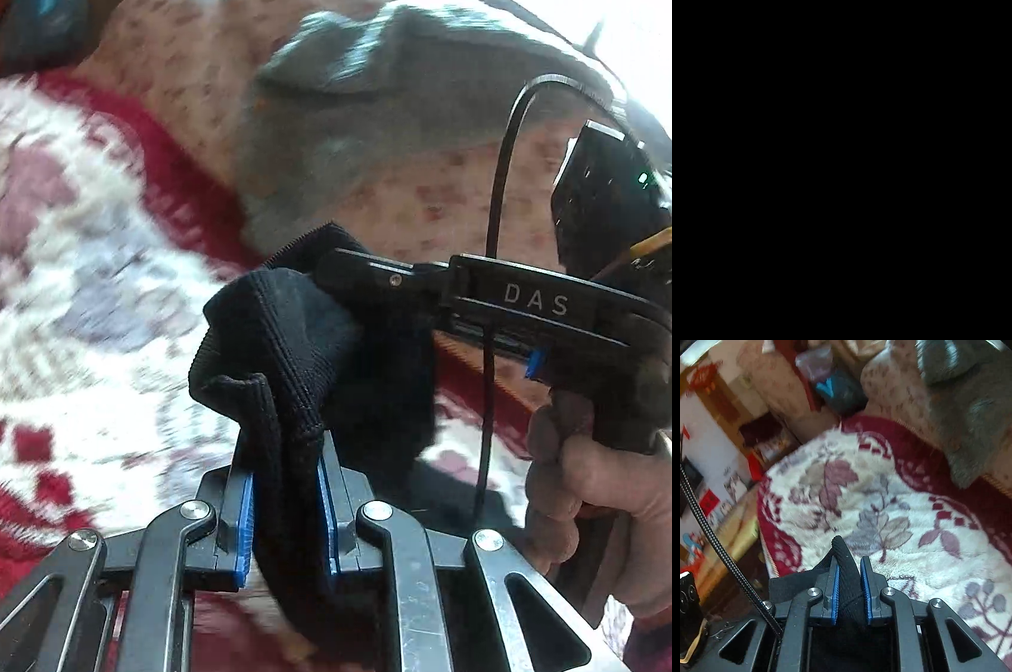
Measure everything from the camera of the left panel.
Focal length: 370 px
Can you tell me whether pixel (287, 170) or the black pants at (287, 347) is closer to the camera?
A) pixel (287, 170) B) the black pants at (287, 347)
B
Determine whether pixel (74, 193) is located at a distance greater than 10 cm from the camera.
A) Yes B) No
A
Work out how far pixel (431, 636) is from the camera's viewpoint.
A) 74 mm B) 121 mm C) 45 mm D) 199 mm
C
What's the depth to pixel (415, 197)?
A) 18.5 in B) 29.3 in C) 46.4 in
A
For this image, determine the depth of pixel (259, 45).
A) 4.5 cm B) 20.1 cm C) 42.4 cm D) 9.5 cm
C
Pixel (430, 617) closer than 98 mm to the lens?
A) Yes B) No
A
